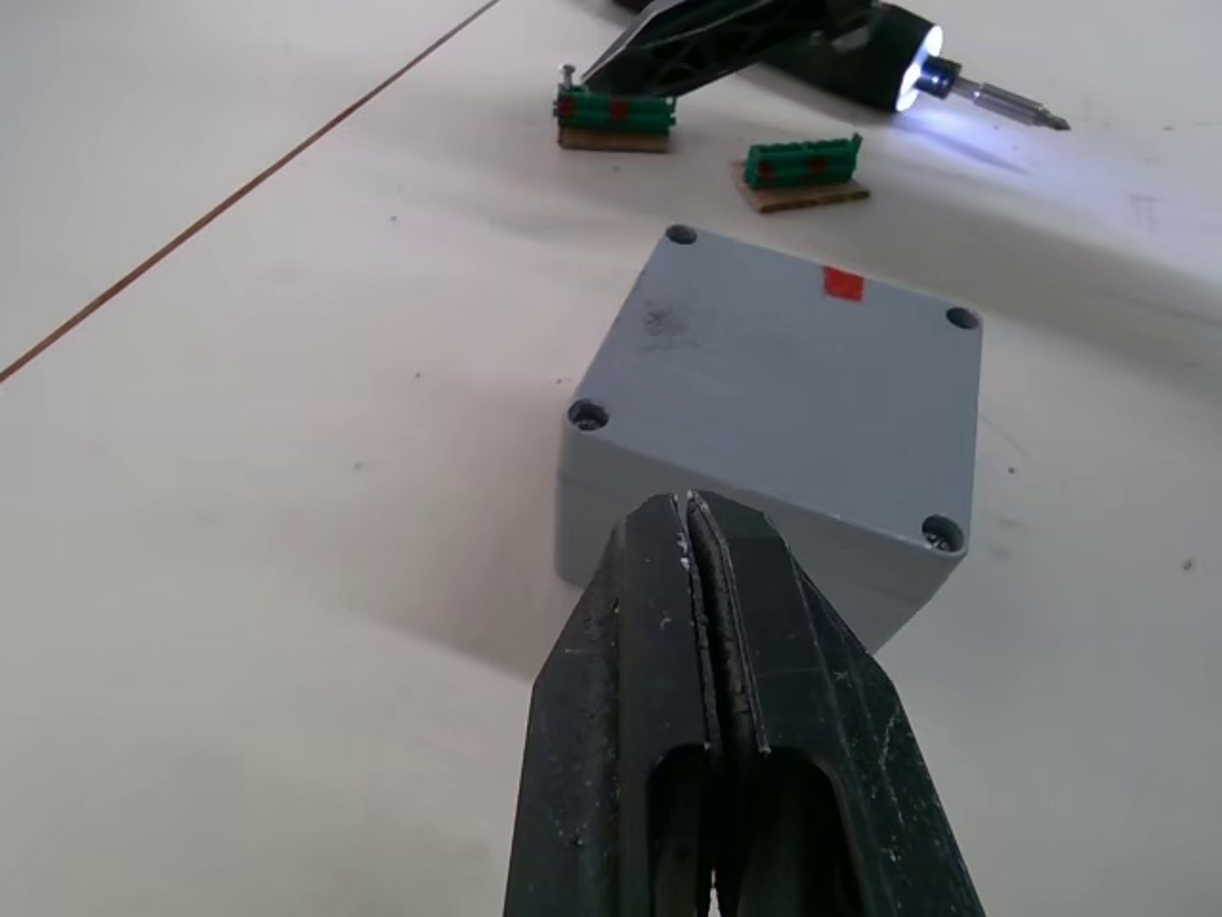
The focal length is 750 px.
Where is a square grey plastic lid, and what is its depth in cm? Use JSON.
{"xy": [802, 373], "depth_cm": 14.8}
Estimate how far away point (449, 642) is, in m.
0.173
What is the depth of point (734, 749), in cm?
6.1
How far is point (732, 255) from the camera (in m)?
0.180
